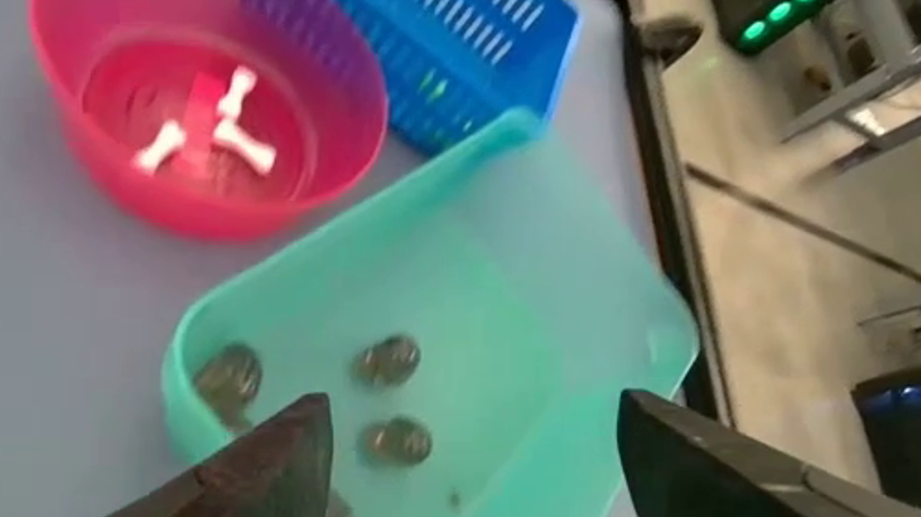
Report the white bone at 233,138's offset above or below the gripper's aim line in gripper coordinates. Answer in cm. In the tool frame, the vertical correction needed to align with the white bone at 233,138 is 4.2 centimeters up.
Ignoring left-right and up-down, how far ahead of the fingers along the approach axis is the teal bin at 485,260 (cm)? Counting only the direction the gripper points, the teal bin at 485,260 is ahead of the jaw tips by 18.9 centimeters.
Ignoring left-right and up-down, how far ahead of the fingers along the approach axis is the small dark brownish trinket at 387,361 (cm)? Counting only the direction the gripper points, the small dark brownish trinket at 387,361 is ahead of the jaw tips by 11.1 centimeters.
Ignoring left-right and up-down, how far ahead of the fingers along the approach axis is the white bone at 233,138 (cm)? Counting only the direction the gripper points, the white bone at 233,138 is ahead of the jaw tips by 14.6 centimeters.
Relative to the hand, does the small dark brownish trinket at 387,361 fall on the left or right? With the gripper as reference, the small dark brownish trinket at 387,361 sits to the left.
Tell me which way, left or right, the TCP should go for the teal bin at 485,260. Compared with the jaws, the teal bin at 485,260 is off to the right.
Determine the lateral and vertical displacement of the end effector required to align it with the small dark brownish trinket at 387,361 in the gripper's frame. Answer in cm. In gripper coordinates, pointing the fingers straight at the small dark brownish trinket at 387,361 calls for a shift of 2.0 centimeters to the left and 3.7 centimeters down.
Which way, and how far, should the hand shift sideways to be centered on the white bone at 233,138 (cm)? Taken left-right from the claw, the white bone at 233,138 is located 8.1 centimeters to the left.
